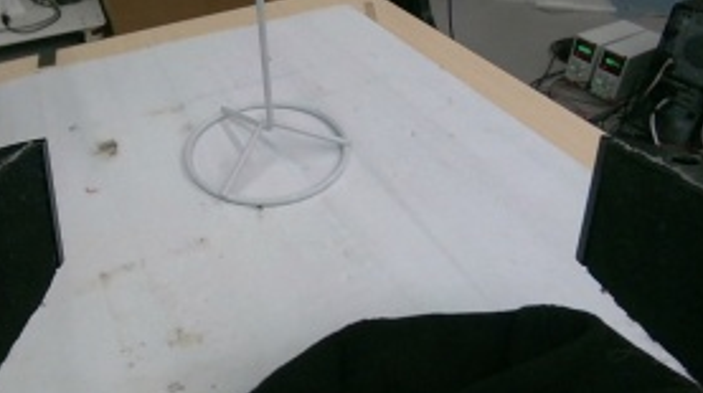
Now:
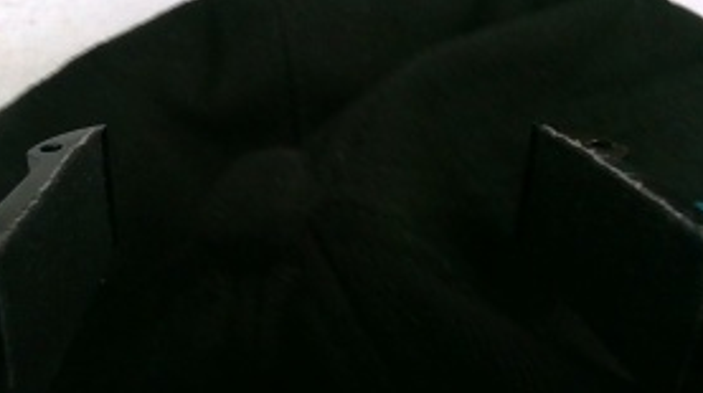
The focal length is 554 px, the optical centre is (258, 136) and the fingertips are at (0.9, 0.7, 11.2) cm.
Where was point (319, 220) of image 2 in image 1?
out of view
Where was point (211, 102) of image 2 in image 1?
out of view
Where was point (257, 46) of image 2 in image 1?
[369, 365]
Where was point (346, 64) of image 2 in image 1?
[424, 381]
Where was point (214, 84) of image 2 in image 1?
[344, 391]
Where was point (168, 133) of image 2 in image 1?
out of view
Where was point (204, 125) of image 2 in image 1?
out of view
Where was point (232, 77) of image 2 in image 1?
[354, 386]
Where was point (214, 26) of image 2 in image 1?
[343, 356]
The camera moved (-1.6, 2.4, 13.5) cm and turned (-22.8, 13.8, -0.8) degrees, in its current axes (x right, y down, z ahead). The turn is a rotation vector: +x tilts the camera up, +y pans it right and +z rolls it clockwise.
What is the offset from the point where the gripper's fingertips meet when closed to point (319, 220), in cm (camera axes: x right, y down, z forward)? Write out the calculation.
Match in image 1: out of view, so can't triangulate
Depth ≈ 10.1 cm
Right of the camera = (x - centre x) · depth / focal length = (319 - 258) · 10.1 / 554 = 1.1 cm
Down from the camera = (y - centre y) · depth / focal length = (220 - 136) · 10.1 / 554 = 1.5 cm
Offset = (right, down, depth) - fingertips = (1.1, 1.5, 10.1) - (0.9, 0.7, 11.2) = (0.2, 0.8, -1.1) cm
Between the fingers? yes
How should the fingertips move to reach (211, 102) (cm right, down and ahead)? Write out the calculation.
Match in image 1: out of view, so can't triangulate
Depth ≈ 15.7 cm
Right of the camera = (x - centre x) · depth / focal length = (211 - 258) · 15.7 / 554 = -1.3 cm
Down from the camera = (y - centre y) · depth / focal length = (102 - 136) · 15.7 / 554 = -1.0 cm
Offset = (right, down, depth) - fingertips = (-1.3, -1.0, 15.7) - (0.9, 0.7, 11.2) = (-2.2, -1.7, 4.5) cm
Between the fingers? no
